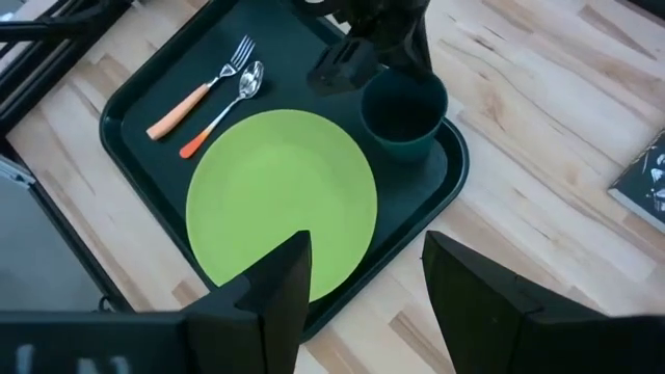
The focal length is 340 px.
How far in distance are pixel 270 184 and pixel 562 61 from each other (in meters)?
0.397

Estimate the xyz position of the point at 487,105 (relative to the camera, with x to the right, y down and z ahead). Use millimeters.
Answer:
(187, -104, 417)

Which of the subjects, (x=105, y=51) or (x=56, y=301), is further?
(x=105, y=51)

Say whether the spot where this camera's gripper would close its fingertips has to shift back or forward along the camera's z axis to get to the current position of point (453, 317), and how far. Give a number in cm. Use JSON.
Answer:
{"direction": "back", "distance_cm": 2.6}

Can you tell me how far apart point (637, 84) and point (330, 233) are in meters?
0.400

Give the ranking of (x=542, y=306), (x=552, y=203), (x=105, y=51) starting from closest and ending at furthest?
(x=542, y=306) → (x=552, y=203) → (x=105, y=51)

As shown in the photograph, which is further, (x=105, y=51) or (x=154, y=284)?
(x=105, y=51)

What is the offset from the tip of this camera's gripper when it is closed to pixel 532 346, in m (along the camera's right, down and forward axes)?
(0.022, 0.008, -0.054)

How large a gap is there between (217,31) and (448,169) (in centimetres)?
39.7

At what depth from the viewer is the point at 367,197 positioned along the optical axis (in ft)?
1.319

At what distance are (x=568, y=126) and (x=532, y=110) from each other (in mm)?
44

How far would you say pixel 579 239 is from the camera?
14.53 inches

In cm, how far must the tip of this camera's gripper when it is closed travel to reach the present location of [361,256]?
28.5

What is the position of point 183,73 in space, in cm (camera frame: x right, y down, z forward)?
(-23.2, -17.5, 50.4)

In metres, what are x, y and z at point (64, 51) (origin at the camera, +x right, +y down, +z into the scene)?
(-0.438, -0.222, 0.535)

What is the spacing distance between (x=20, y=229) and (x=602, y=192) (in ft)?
2.606

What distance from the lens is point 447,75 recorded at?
0.434 meters

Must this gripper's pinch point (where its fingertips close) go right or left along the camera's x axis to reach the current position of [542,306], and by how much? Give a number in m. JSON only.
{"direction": "right", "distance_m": 0.027}

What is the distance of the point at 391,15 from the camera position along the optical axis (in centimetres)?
26.5

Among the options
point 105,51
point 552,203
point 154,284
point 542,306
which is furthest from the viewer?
point 105,51

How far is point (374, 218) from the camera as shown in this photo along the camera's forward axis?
392 millimetres

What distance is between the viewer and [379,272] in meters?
0.403

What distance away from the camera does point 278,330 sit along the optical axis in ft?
0.222

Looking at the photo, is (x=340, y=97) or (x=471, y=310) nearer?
(x=471, y=310)

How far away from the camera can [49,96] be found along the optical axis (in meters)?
0.547

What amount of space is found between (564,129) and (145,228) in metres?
0.558

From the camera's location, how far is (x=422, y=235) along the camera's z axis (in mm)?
402
